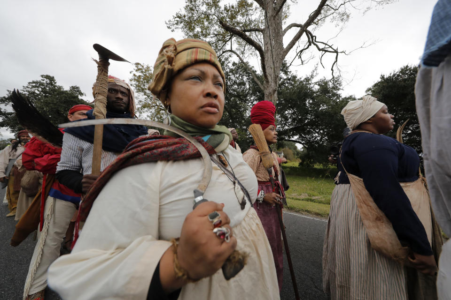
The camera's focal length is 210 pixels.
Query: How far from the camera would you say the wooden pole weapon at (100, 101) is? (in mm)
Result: 912 millimeters
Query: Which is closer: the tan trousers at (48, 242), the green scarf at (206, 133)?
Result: the green scarf
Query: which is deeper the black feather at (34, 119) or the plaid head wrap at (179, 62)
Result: the black feather
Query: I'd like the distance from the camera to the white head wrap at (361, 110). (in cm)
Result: 121.5 centimeters
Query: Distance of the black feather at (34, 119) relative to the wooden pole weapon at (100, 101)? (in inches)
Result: 23.7 inches
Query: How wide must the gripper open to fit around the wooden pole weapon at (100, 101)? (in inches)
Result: 1.9 inches
